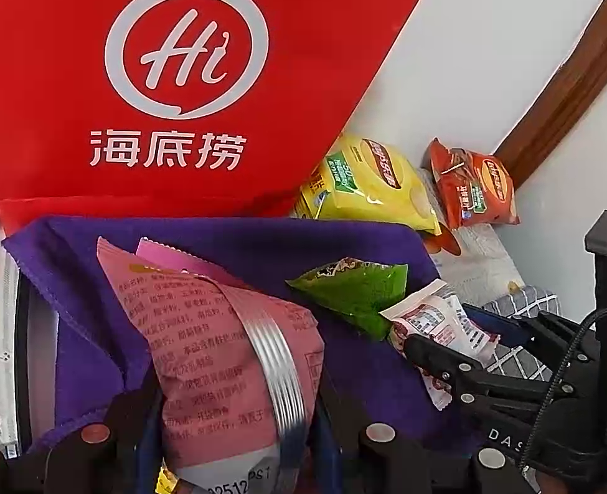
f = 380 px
Input: Looking at this photo, what's the depth of the spot at (403, 99) (mm)? No need to be exact.
Output: 420 millimetres.
Input: Please estimate how far the spot at (14, 252) lies from the spot at (134, 409). Give it in mm. No need to be exact.
Output: About 170 millimetres.
Input: distance from camera to the spot at (26, 276) (mm)? No need to be exact.
Output: About 186 millimetres from the camera.
Input: Is the separation between the spot at (125, 195) and the camera under 100 millimetres? Yes or no?
Output: no
Input: How far back from the spot at (43, 48) is the spot at (56, 114) along the optical axis (mm)? No need to be exact.
Output: 33 millimetres more distance.
Input: What is the distance between the camera and the spot at (14, 252) (mm)? No need to be exact.
Output: 181 millimetres.
